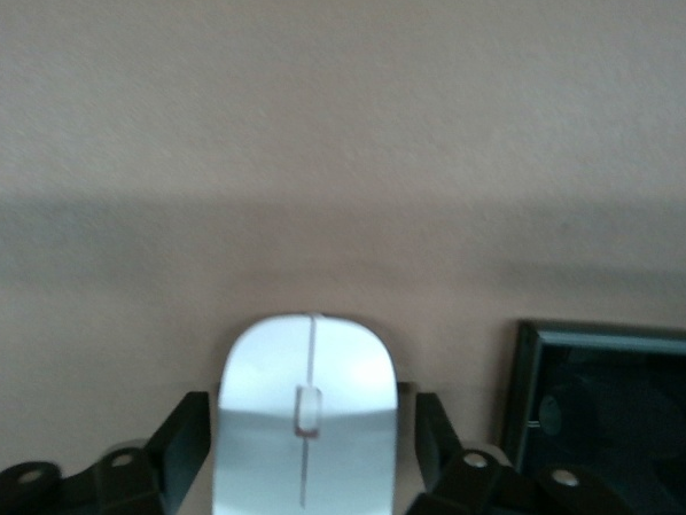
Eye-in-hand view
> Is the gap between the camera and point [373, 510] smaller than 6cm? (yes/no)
no
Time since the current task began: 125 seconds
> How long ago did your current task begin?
My current task began 125 seconds ago.
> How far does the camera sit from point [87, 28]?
Maybe 13.7cm.
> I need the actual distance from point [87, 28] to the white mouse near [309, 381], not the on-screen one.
It comes to 12.9cm.
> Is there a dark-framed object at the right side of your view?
Yes, there is.
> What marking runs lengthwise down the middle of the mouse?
A thin dark line.
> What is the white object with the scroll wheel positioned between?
It is between the two black fingers of my gripper.
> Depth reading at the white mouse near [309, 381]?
Close to 13.3cm.
